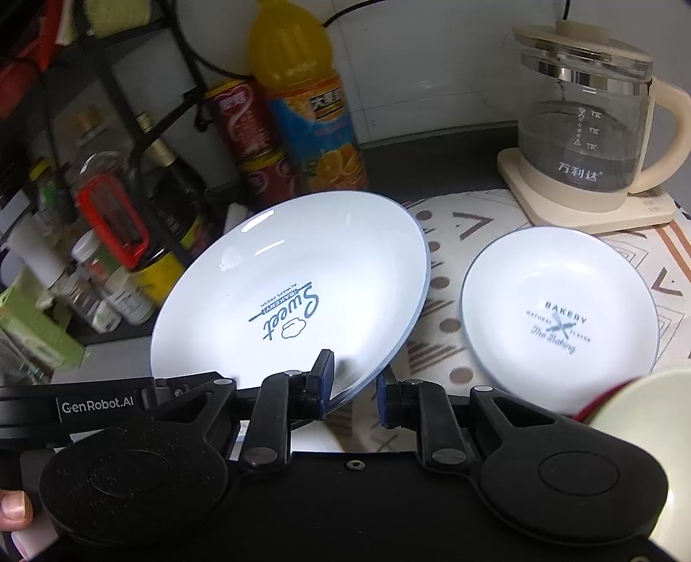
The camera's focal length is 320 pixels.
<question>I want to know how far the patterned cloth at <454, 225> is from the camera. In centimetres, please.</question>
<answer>32.6 cm</answer>
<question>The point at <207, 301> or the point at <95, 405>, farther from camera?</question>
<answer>the point at <207, 301></answer>
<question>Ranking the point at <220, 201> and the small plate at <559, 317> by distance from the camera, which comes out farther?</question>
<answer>the point at <220, 201></answer>
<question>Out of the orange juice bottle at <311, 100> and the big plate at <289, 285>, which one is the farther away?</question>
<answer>the orange juice bottle</answer>
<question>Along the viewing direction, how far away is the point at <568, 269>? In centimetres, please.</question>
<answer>24.6 cm</answer>
